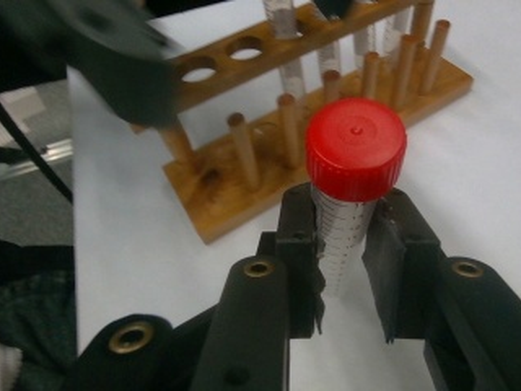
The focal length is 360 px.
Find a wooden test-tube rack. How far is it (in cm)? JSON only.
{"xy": [232, 176], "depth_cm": 23.7}
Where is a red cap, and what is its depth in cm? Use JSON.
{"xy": [357, 131], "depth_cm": 6.6}
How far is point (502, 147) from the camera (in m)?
0.255
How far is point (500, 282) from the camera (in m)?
0.066
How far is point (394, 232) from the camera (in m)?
0.078
